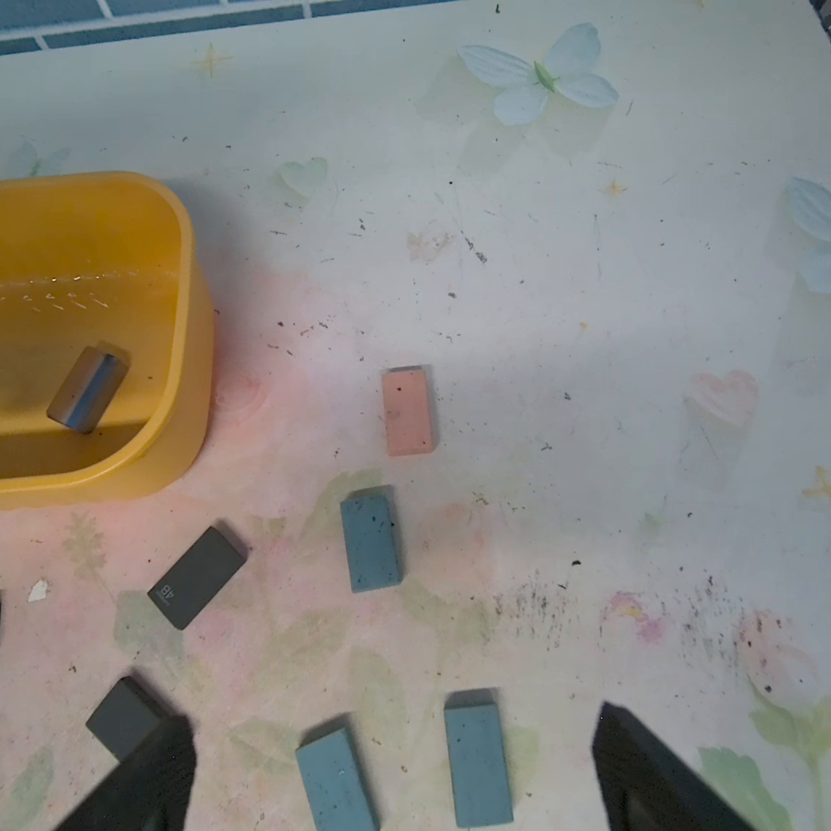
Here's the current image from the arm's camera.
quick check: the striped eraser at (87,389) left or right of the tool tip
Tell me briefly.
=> It's left for the striped eraser at (87,389).
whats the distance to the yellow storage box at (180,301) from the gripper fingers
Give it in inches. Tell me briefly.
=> It's 8.3 in.
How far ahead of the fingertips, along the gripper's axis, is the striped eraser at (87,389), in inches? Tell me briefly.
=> 7.7 in along the approach axis.
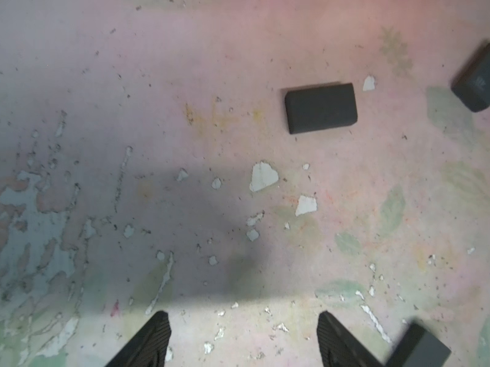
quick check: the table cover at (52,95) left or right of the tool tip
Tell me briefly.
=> It's left for the table cover at (52,95).
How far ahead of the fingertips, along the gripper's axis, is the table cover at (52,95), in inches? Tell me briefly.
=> 3.1 in along the approach axis.
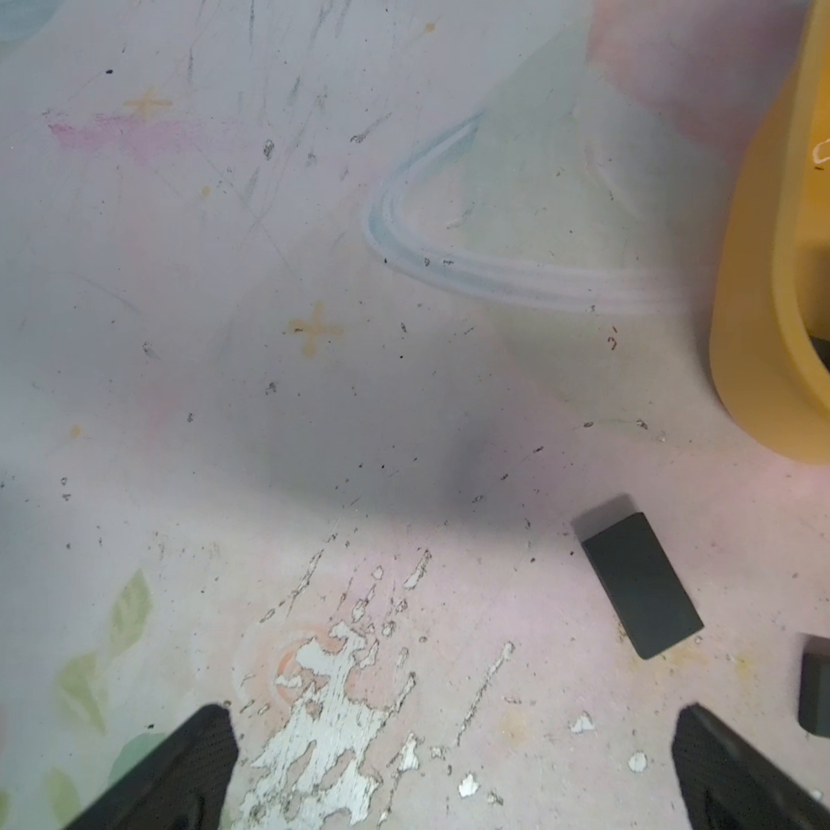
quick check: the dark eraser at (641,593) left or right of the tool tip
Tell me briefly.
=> It's right for the dark eraser at (641,593).
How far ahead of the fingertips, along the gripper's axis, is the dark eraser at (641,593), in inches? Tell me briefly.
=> 2.6 in along the approach axis.
